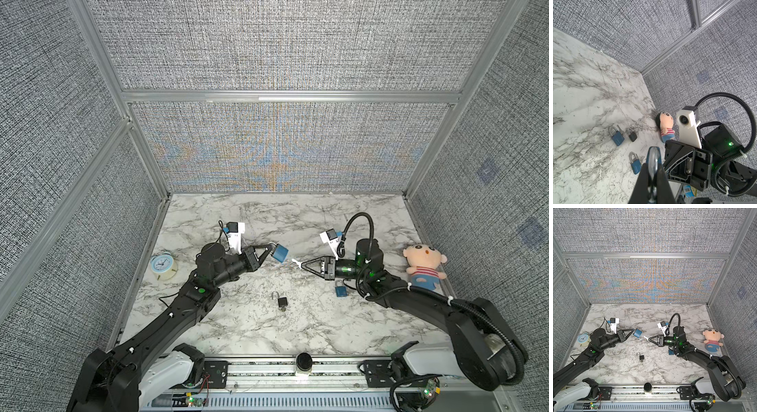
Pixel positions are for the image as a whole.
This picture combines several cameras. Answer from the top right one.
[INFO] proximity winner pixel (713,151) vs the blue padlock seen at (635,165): pixel (713,151)
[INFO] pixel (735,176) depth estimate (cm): 29.3
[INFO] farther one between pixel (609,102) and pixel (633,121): pixel (633,121)
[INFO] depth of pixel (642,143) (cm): 48.8
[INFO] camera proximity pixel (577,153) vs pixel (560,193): pixel (560,193)
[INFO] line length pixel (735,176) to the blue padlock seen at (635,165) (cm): 28.6
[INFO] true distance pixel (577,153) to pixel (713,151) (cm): 32.9
